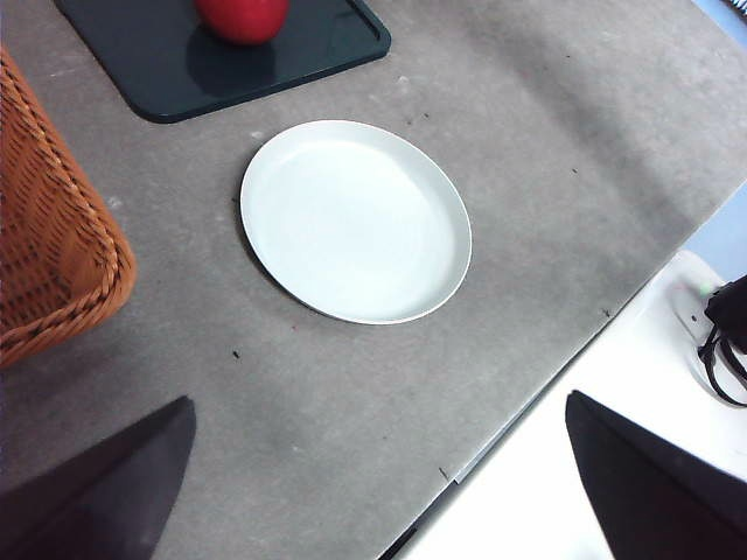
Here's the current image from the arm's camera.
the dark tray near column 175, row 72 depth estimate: 43.0 centimeters
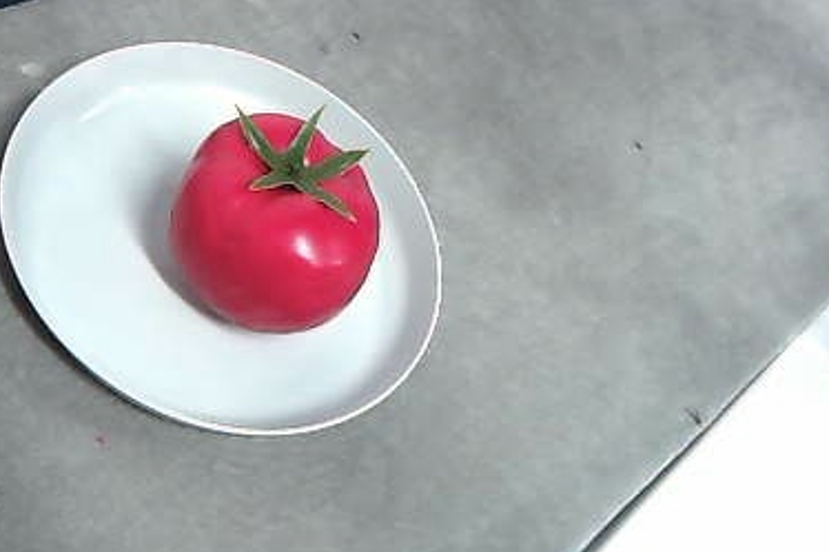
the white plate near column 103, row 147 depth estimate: 42.2 centimeters
